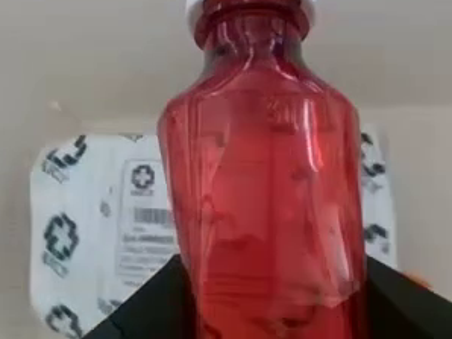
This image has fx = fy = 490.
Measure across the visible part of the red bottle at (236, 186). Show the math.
True size ≈ 3.6 cm
Endpoints: (166, 190), (360, 180)
Size in the image = √((360 - 166)² + (190 - 180)²) = 194 px
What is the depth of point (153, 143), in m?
0.255
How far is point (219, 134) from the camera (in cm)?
8.6
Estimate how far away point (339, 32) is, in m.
0.262
